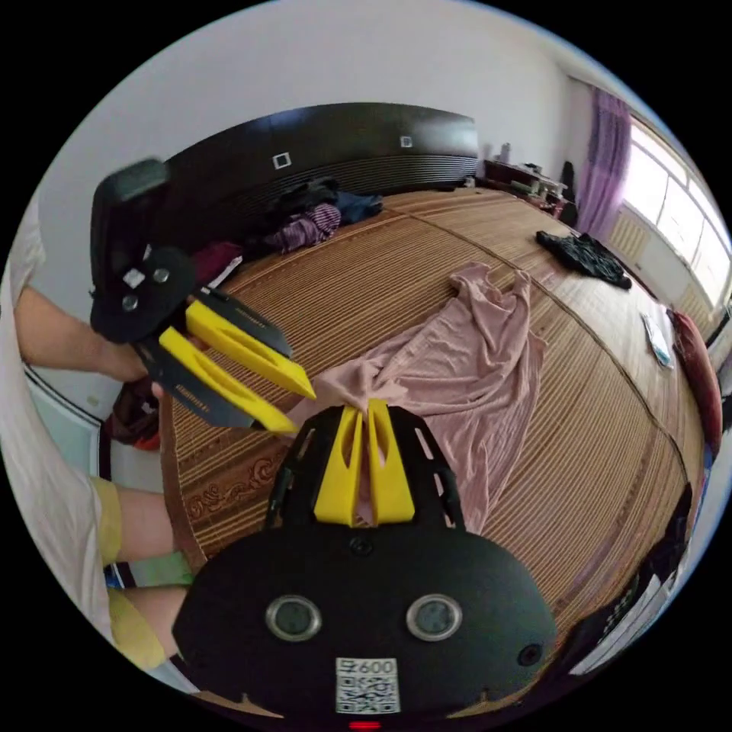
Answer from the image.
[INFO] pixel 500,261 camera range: 41.8 cm
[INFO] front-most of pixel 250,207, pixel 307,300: Pixel 307,300
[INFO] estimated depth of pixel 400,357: 31.8 cm
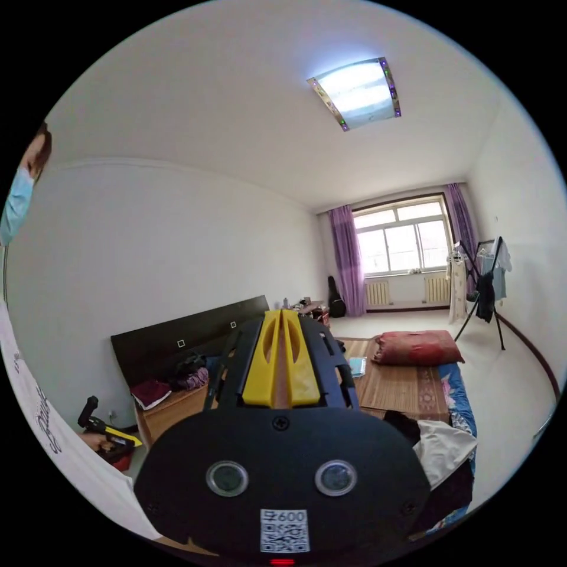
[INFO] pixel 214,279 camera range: 170.4 cm
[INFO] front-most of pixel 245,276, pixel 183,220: Pixel 183,220
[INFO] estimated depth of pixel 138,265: 111.7 cm
